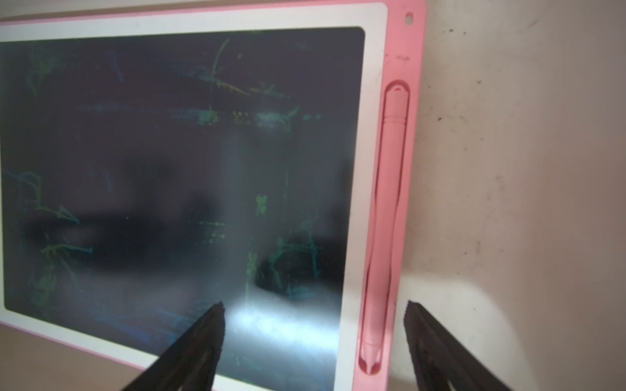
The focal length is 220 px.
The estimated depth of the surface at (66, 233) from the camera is 13.3 centimeters.
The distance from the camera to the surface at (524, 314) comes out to 11.0 centimeters.
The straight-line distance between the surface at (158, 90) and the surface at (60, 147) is 7.4 centimeters.
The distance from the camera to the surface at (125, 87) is 11.6 centimeters.
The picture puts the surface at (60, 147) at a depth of 12.8 centimeters.
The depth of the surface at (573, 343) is 10.7 centimeters.
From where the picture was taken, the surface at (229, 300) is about 11.3 centimeters away.
